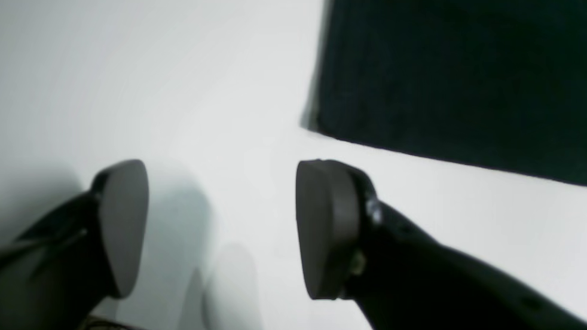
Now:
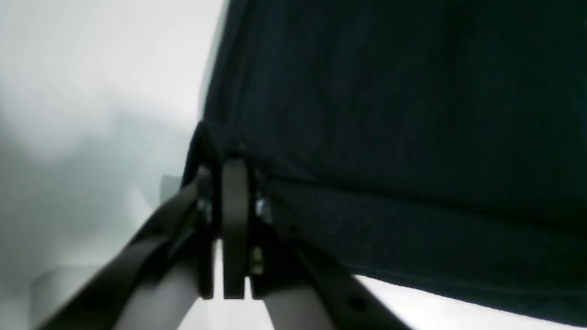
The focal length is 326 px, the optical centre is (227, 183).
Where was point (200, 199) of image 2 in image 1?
on the gripper
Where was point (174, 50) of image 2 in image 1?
out of view
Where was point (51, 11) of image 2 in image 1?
out of view
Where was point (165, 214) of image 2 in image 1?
on the gripper
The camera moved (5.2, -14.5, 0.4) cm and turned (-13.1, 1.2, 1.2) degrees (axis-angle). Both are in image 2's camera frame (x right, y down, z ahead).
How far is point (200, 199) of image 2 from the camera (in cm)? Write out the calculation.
Same point in image 1: it moves with the camera, so can't triangulate
Depth ≈ 9.8 cm
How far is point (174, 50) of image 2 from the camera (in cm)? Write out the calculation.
Same point in image 1: out of view, so can't triangulate
Depth ≈ 17.9 cm
